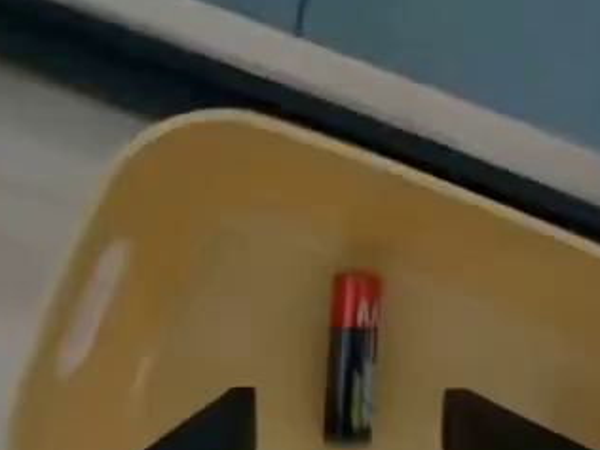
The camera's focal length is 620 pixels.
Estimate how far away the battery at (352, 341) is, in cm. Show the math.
True span ≈ 4.8 cm
Endpoints: (347, 443), (357, 272)
Apparent span = √((357 - 347)² + (443 - 272)²) = 171 px
Distance from the camera = focal length · true span / apparent span = 620 · 4.8 / 171 = 17.4 cm
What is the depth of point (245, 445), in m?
0.095
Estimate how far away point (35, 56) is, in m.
0.190
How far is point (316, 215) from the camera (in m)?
0.174
